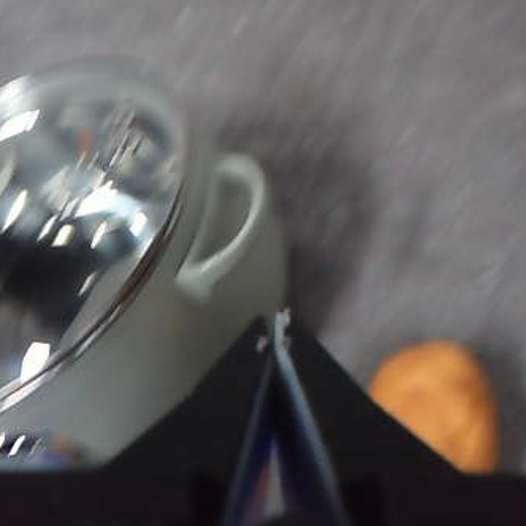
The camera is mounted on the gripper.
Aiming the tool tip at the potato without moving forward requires 7.3 centimetres to the right and 12.9 centimetres down.
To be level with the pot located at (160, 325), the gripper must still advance 17.2 centimetres.
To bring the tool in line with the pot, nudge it left.
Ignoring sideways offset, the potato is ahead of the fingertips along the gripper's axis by 14.8 centimetres.
